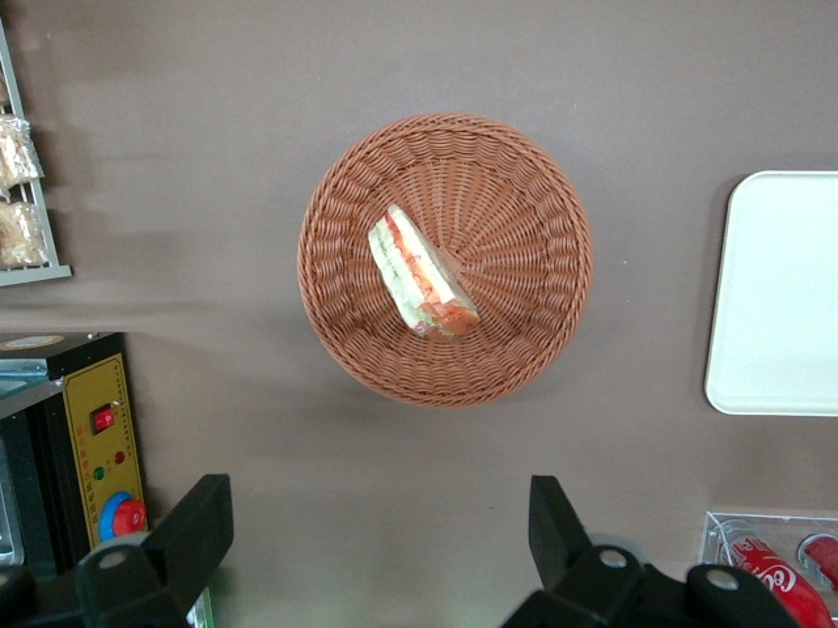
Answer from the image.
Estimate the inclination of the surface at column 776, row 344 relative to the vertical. ~90°
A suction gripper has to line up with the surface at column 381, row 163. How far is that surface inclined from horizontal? ~56°
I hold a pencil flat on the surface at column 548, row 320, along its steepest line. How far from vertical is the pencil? ~28°
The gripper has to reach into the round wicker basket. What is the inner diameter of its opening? ~10.8 in
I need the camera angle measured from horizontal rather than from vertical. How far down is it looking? ~79°
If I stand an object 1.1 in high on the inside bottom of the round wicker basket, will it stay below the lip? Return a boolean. true
